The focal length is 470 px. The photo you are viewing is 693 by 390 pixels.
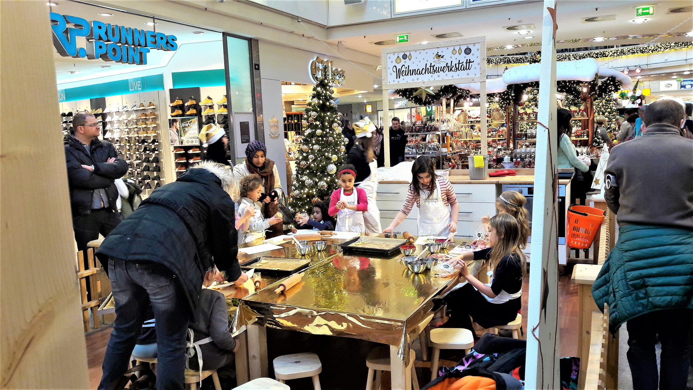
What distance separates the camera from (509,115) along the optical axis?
13.2 meters

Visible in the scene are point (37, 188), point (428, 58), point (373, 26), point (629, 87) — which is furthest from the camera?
point (629, 87)

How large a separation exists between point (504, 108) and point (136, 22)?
9.93 meters

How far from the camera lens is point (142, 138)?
948 centimetres

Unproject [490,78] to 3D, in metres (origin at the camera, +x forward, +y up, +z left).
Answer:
(16.38, 4.06, -5.01)

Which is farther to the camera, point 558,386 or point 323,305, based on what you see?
point 323,305

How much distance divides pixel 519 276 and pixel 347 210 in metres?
2.16

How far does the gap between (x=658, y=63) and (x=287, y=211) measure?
17577 mm

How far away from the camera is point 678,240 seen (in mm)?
2072

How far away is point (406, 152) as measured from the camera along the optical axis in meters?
8.41

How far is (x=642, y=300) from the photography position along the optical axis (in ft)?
6.82

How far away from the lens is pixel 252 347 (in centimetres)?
276

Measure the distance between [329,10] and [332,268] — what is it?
734 centimetres

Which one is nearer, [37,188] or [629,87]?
[37,188]

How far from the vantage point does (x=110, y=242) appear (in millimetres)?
2170

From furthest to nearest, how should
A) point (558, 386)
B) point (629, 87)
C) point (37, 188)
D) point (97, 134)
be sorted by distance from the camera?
1. point (629, 87)
2. point (97, 134)
3. point (558, 386)
4. point (37, 188)

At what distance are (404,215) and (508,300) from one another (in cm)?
181

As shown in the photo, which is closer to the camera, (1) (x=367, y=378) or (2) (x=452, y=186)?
(1) (x=367, y=378)

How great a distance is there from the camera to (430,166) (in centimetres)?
444

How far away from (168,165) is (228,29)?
338cm

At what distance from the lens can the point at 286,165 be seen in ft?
30.1

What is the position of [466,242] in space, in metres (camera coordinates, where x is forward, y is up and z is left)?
(3.64, -0.37, -0.93)

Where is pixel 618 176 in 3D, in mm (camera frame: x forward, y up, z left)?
(2262, 89, -1305)
